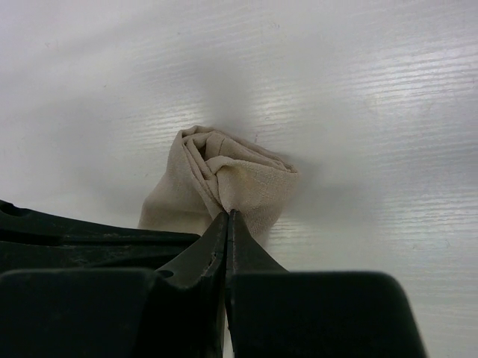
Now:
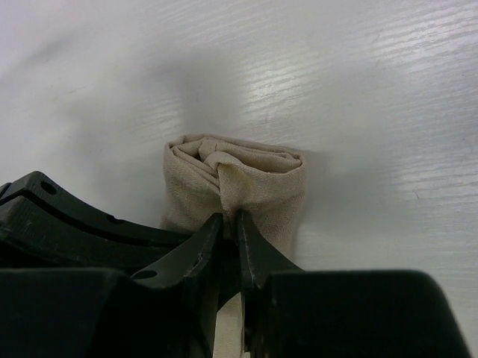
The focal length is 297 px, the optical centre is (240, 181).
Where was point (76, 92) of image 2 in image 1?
[132, 117]
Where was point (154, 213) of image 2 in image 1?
hidden
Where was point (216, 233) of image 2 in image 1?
moved
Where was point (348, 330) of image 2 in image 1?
on the gripper
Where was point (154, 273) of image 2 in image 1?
on the gripper
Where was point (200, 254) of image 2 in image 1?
on the gripper
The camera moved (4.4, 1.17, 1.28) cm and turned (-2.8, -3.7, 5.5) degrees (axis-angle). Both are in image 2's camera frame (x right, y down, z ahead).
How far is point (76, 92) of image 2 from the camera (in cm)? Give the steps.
Same point in image 1: (132, 117)
Lens distortion: small
Corrected for the turn = (132, 117) rotated by (2.8, 3.7, -5.5) degrees = (146, 113)
Shift in x = 146 - 76 = 70 px
Pixels from centre = 146 - 240 = -94 px
Depth = (focal length * move right - pixels from centre * move ahead) / shift = (297 * 4.4 - (-94) * 1.28) / 70 = (1306.8 - (-120.32)) / 70 = 1427.12 / 70 = 20.4 cm
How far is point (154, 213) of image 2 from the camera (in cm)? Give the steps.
Same point in image 1: hidden, so can't triangulate
Depth: about 20.6 cm
